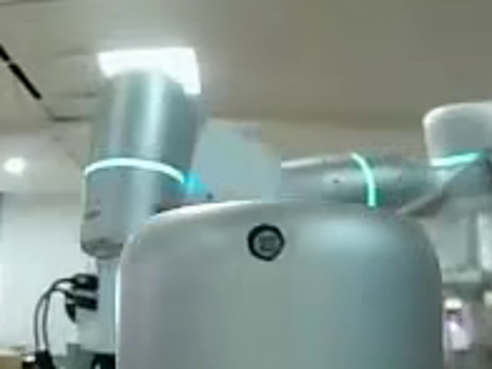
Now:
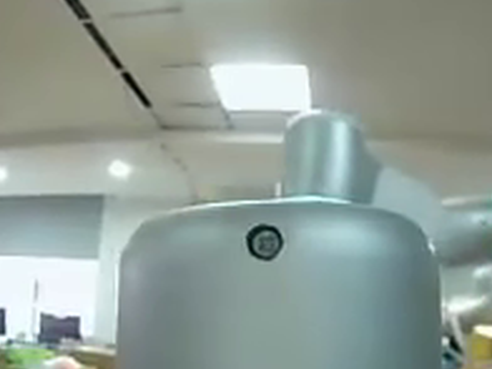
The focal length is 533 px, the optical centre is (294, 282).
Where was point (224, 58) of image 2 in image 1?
[111, 44]
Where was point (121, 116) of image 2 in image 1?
[13, 110]
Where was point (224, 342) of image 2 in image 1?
moved
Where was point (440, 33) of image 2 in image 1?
[331, 9]
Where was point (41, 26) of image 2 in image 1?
out of view
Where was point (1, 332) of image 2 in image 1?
out of view
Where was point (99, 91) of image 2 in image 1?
out of view
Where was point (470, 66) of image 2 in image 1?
[363, 41]
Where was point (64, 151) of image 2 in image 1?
out of view
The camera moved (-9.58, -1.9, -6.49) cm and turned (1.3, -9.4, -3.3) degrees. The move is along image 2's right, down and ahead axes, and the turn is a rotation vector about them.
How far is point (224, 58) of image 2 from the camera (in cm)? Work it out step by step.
In image 1: (111, 44)
Lens distortion: too large to triangulate
Estimated depth ≈ 297.9 cm
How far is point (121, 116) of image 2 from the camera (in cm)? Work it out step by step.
In image 1: (13, 110)
Lens distortion: too large to triangulate
Estimated depth ≈ 383.2 cm
